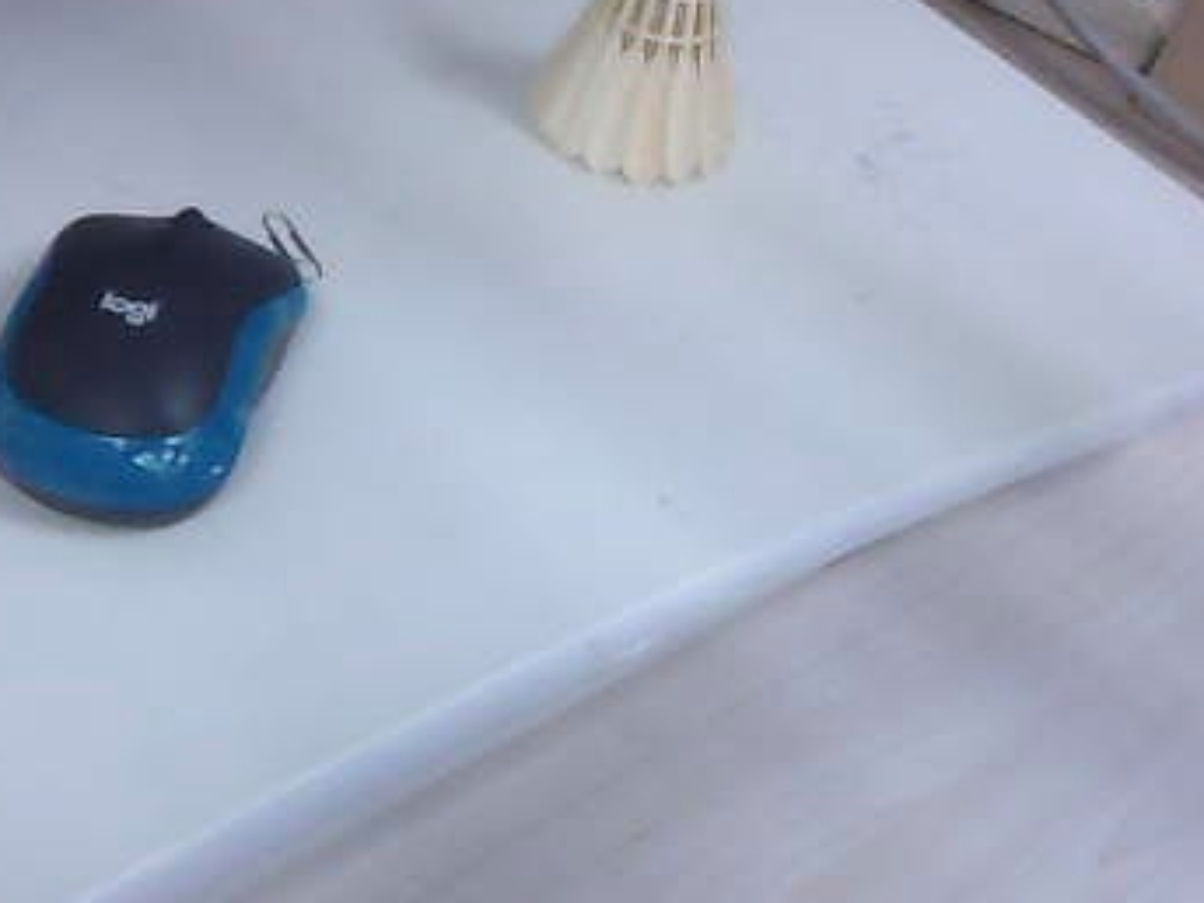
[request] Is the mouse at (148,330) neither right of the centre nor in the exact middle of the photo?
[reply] Yes.
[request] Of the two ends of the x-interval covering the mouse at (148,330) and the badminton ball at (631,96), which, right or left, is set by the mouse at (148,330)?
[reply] Left.
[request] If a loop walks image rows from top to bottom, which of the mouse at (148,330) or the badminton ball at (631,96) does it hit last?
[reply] The mouse.
